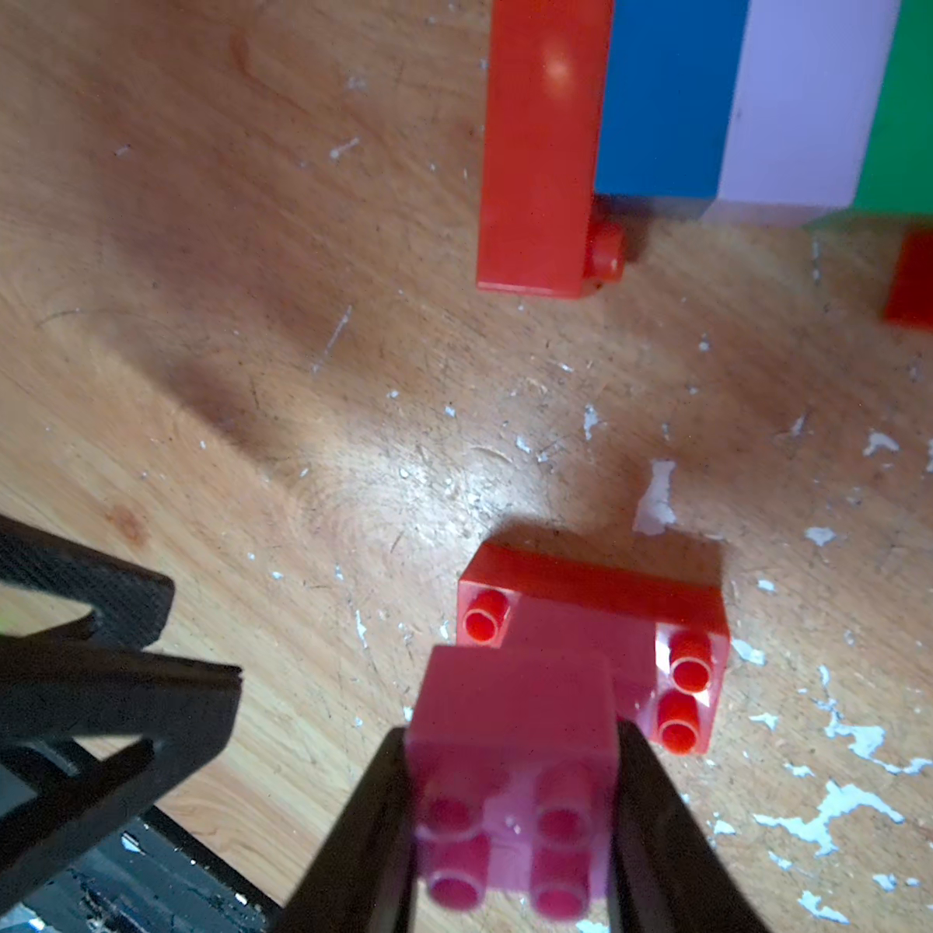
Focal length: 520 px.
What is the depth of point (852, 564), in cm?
12.4
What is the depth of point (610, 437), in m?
0.130
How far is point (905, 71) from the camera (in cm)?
7.2
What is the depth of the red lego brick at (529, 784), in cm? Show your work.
True size ≈ 3.0 cm
Edges: (411, 778), (614, 789)
Size in the image = sqrt((614 - 411)^2 + (789 - 778)^2) = 203 px
Depth = focal length * true size / size in the image = 520 * 3.0 / 203 = 7.7 cm
